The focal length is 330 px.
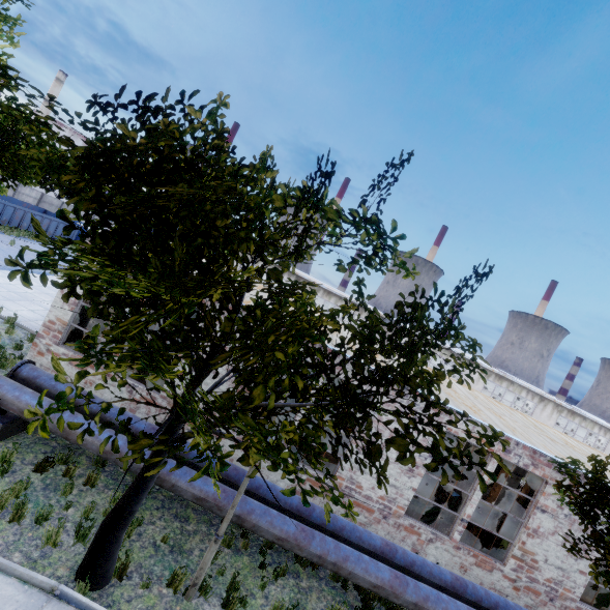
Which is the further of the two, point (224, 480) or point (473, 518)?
point (473, 518)

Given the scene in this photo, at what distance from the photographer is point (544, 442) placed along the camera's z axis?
1180cm

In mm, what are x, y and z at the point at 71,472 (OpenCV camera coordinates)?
(-5301, 3828, 7687)

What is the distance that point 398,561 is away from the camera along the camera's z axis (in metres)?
8.32

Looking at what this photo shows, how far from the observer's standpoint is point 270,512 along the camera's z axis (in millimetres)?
7637

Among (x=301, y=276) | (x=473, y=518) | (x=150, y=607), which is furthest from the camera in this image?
(x=301, y=276)

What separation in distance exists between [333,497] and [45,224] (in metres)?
41.0

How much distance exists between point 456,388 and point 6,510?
14.3m

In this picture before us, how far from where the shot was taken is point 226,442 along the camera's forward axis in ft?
35.5

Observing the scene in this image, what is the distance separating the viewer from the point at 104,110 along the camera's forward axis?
4196 millimetres

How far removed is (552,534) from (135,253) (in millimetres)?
14414

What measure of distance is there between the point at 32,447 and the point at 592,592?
18.3 metres

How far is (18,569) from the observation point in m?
5.40

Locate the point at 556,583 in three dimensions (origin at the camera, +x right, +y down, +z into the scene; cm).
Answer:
(817, 902, 1044)

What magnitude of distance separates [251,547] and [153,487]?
2.81 metres

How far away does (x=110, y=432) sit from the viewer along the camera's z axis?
777cm

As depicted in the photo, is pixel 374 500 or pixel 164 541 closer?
pixel 164 541

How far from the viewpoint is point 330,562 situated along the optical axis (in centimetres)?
734

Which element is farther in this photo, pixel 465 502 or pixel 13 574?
pixel 465 502

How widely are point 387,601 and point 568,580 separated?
7.03 m

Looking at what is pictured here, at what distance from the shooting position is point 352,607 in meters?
7.76

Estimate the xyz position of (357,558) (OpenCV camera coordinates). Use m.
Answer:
(1.22, 5.79, 7.49)

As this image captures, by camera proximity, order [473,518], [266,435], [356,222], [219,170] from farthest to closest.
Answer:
[473,518] > [356,222] > [219,170] > [266,435]
